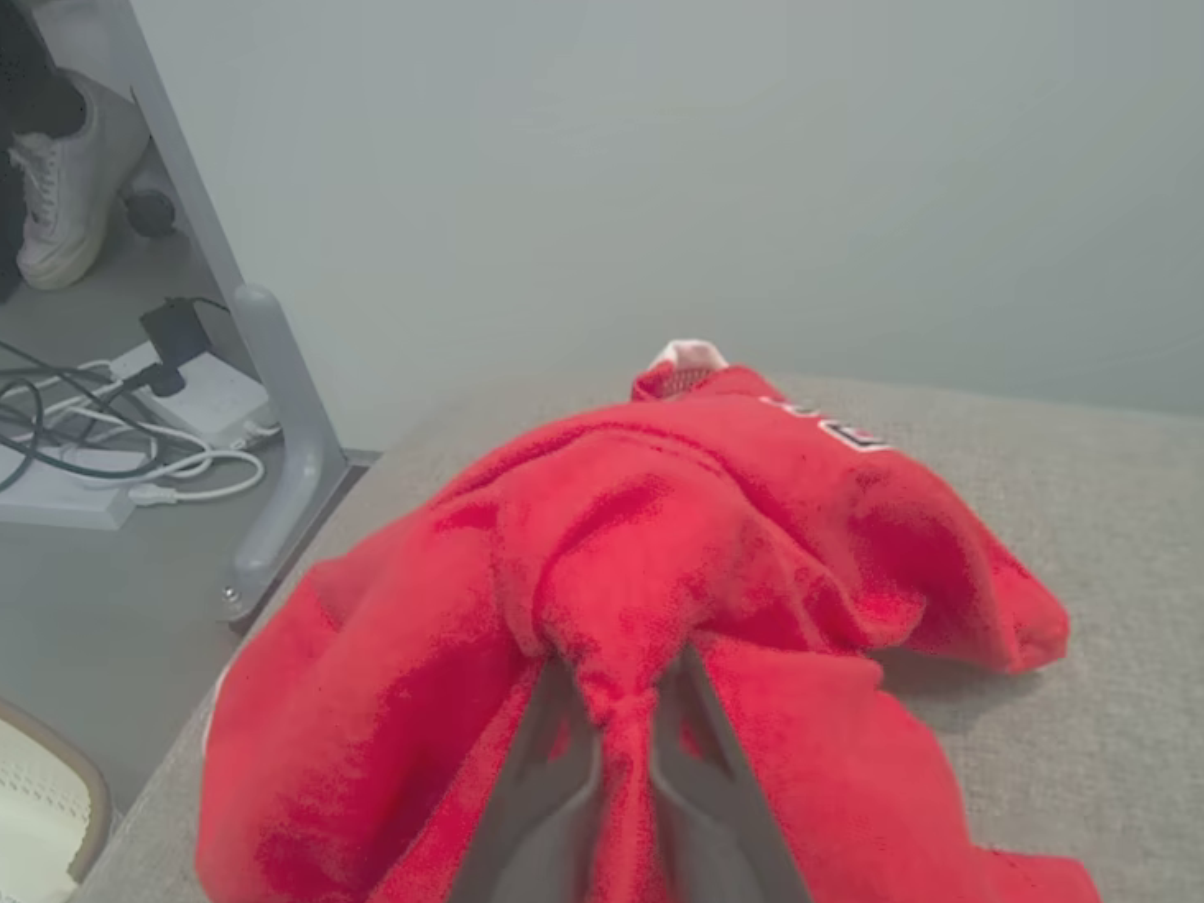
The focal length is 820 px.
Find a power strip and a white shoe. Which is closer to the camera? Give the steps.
Power strip: at (216, 407), depth ≈ 99.8 cm
White shoe: at (78, 165), depth ≈ 113.0 cm
Comparison: 99.8 < 113.0
Closer: power strip
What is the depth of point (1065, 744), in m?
0.201
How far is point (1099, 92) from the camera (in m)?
0.438
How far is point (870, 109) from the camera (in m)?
0.468
